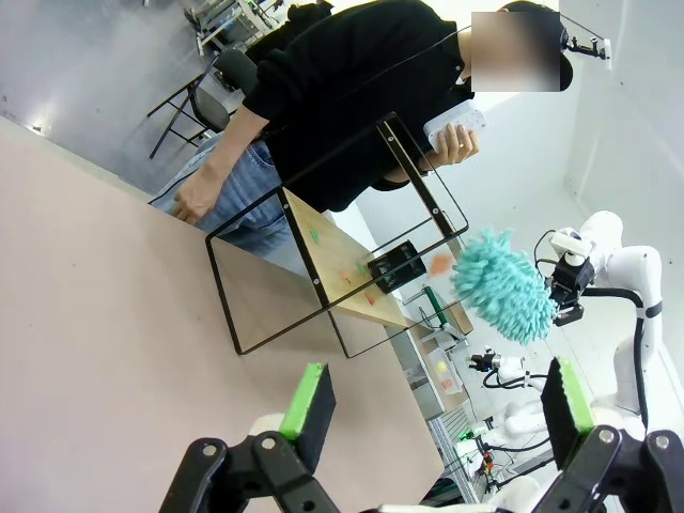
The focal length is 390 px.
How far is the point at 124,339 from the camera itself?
1.405 ft

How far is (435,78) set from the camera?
0.71 metres

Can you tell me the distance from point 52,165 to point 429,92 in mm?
687

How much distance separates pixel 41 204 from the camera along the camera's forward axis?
1.237 feet

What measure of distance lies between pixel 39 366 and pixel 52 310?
74 millimetres

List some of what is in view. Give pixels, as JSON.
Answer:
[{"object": "phone", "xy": [455, 123]}, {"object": "shelf", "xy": [331, 258]}]

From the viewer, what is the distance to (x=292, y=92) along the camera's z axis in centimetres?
68.0

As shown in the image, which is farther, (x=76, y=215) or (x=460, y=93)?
(x=460, y=93)

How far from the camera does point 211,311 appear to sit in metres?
0.69

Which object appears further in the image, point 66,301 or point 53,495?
point 66,301

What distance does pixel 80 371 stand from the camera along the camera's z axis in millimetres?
332

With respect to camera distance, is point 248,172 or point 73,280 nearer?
point 73,280

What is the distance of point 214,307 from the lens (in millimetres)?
708

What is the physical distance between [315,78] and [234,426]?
0.63 metres

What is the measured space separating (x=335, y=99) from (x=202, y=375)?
0.56 m

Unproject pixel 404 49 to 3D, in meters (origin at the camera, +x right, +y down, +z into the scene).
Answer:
(0.124, -0.418, 0.677)

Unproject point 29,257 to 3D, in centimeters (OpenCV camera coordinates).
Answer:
(-34.5, -0.6, 32.9)

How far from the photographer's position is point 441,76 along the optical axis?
0.71m
